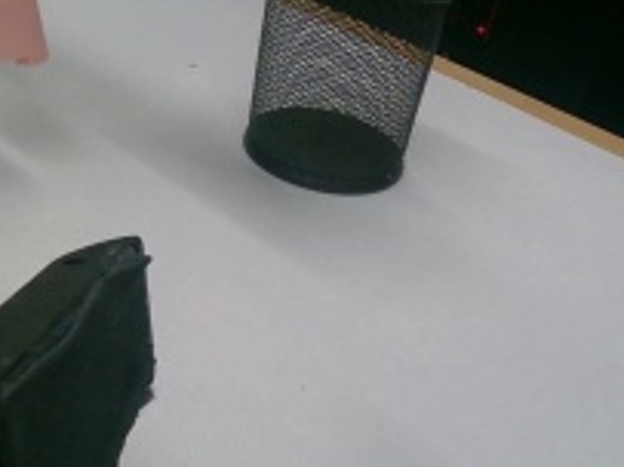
[request] How much deeper does the spot at (90,7) sit in the image than the spot at (490,213) (meters)?
[reply] 0.139m
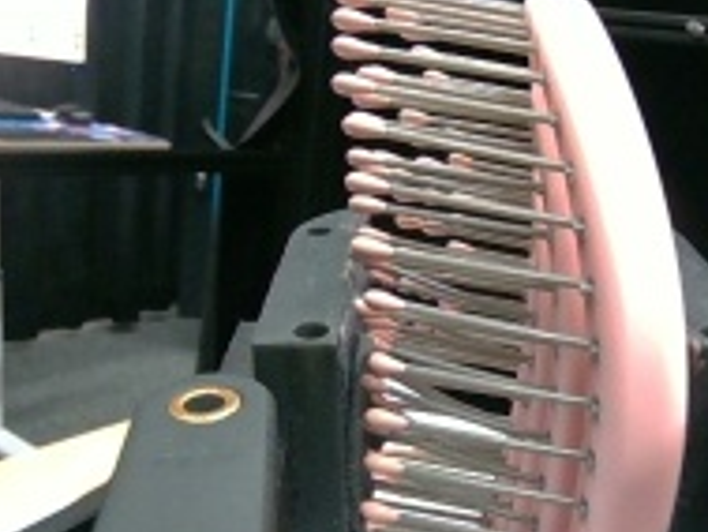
[request] How much deeper does the spot at (309,522) sit in the image than the spot at (200,507) (meters)?
[reply] 0.024m
